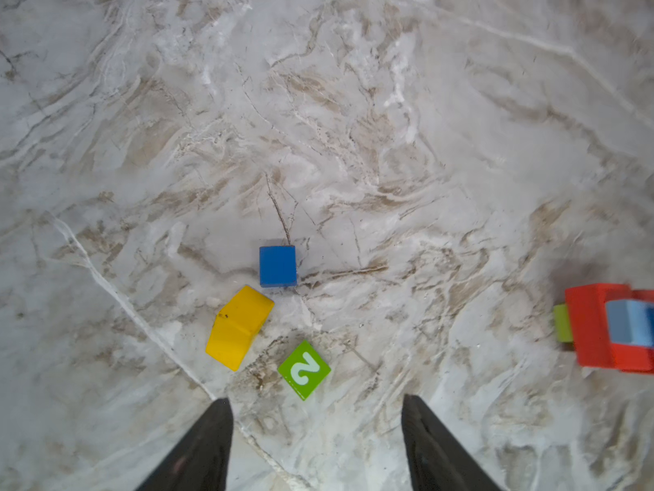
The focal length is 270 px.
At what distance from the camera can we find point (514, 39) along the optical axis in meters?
0.358

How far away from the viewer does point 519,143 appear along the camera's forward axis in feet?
1.022

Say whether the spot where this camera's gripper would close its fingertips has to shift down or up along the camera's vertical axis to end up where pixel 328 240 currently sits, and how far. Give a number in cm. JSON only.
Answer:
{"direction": "up", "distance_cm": 5.9}

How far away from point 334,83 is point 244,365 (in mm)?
278

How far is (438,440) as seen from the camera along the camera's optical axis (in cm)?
7.0

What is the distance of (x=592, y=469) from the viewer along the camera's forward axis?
223 mm

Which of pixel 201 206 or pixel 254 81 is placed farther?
pixel 254 81

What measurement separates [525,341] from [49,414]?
38.3 cm

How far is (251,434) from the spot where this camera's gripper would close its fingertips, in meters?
0.145

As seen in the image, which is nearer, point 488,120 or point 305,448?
point 305,448

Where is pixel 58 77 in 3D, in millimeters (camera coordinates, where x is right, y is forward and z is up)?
(-261, 269, 152)

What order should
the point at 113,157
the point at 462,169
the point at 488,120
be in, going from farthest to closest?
1. the point at 488,120
2. the point at 462,169
3. the point at 113,157

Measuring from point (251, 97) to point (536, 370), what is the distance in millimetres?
359

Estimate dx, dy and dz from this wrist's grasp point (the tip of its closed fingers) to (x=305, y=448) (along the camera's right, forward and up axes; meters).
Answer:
(-0.013, 0.111, -0.088)

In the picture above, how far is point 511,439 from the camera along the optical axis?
222 mm

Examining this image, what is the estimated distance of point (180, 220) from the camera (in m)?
0.242

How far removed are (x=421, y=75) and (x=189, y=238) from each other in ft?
0.971

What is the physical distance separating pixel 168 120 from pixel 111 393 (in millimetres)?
227

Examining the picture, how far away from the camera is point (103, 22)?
29.4cm

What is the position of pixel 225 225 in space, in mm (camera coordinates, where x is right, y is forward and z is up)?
(-91, 246, 16)

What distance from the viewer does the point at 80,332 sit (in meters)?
0.207

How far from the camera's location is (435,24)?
35.0cm

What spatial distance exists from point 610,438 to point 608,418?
0.014m

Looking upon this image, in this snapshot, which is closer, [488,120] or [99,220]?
[99,220]

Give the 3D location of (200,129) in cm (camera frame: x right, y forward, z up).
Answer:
(-12.3, 27.1, 10.5)

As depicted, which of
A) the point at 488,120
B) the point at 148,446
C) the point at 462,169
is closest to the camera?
the point at 148,446

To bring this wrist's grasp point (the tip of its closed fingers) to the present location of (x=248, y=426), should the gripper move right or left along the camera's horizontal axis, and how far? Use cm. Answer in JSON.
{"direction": "left", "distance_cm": 5.6}
